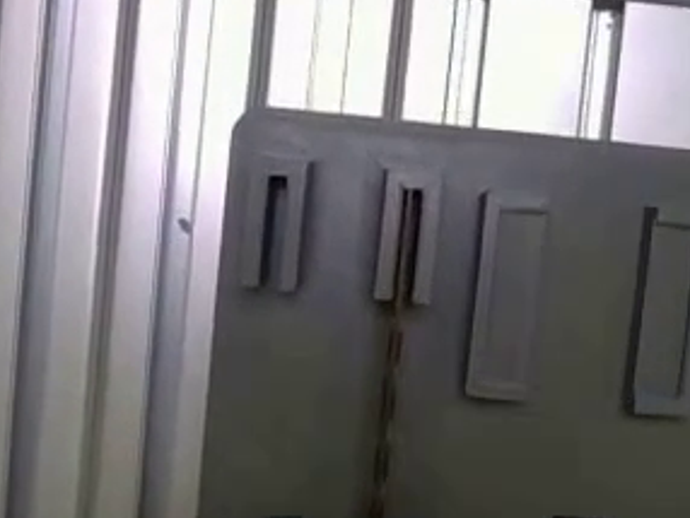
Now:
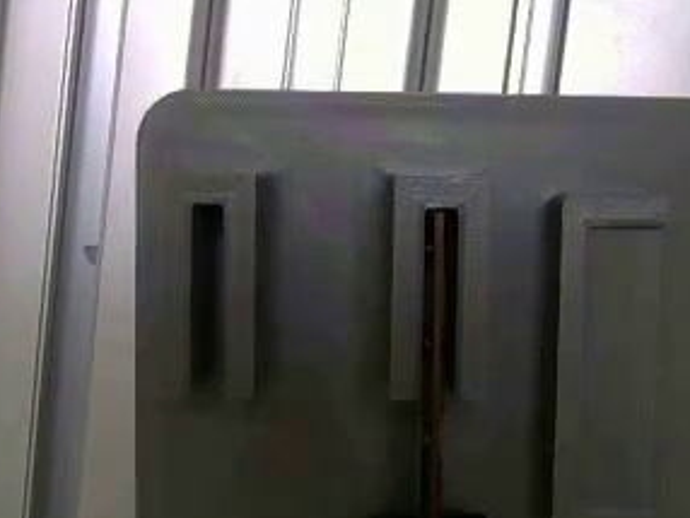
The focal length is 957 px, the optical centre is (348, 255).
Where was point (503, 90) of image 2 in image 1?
[443, 116]
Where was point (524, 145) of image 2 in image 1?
[455, 151]
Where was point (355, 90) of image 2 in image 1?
[351, 118]
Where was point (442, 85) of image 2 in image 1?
[405, 114]
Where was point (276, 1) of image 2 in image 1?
[300, 64]
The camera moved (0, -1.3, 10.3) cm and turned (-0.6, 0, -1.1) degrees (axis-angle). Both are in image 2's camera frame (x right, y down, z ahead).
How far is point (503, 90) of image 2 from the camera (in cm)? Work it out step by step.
In image 1: (443, 116)
Lens distortion: small
Corrected for the turn = (443, 116) rotated by (0.6, 0, 1.1) degrees = (446, 108)
Disparity in x = 446 - 503 = -57 px
Pixels from centre = 446 - 348 = 98 px
Depth = (focal length * move right - pixels from centre * move ahead) / disparity = (957 * 0 - 98 * 10.3) / (-57) = (0 - 1009.4) / (-57) = -1009.4 / (-57) = 17.7 cm
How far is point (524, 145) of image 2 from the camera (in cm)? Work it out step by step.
In image 1: (455, 151)
Lens distortion: small
Corrected for the turn = (455, 151) rotated by (0.6, 0, 1.1) degrees = (457, 143)
Disparity in x = 457 - 524 = -67 px
Pixels from centre = 457 - 348 = 109 px
Depth = (focal length * move right - pixels from centre * move ahead) / disparity = (957 * 0 - 109 * 10.3) / (-67) = (0 - 1122.7) / (-67) = -1122.7 / (-67) = 16.8 cm
